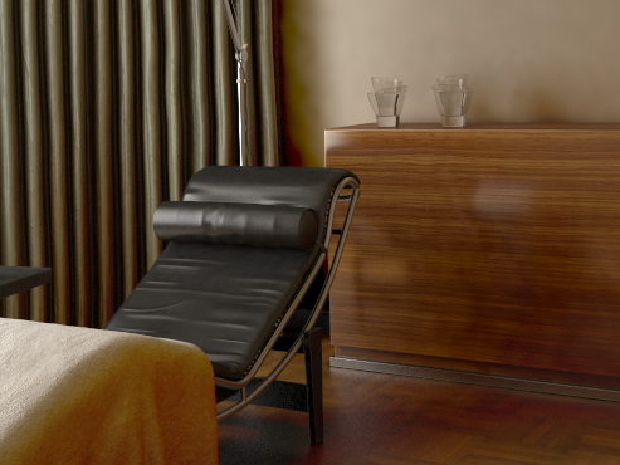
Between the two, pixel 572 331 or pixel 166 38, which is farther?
pixel 166 38

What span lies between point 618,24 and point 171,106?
177cm

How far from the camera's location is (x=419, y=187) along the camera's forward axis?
404cm

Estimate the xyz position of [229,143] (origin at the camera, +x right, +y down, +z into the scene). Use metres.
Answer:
(-0.33, -0.36, 4.51)

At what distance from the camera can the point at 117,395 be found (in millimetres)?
2643

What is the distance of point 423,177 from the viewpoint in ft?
13.2

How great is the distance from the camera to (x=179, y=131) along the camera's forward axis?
447 centimetres

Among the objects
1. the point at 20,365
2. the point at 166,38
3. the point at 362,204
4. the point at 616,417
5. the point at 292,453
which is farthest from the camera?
the point at 166,38

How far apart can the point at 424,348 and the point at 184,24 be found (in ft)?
5.26

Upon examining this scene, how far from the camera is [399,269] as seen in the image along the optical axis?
13.5 ft

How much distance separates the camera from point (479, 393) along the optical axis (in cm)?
394

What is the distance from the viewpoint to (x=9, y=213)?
4301mm

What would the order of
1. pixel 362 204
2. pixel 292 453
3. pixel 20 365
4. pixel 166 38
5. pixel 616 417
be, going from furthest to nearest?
1. pixel 166 38
2. pixel 362 204
3. pixel 616 417
4. pixel 292 453
5. pixel 20 365

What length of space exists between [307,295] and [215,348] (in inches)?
63.2

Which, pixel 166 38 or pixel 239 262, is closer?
pixel 239 262

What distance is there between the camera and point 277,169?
12.3 feet

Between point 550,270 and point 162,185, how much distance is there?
163 centimetres

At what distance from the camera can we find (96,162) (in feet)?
14.6

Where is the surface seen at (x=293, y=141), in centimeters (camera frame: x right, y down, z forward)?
(-7, -39, 478)

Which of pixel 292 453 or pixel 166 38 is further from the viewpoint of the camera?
pixel 166 38

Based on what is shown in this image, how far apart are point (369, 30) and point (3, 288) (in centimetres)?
191

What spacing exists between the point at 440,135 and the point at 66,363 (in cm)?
182

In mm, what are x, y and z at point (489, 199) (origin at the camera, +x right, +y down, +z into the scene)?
(626, -117, 3909)
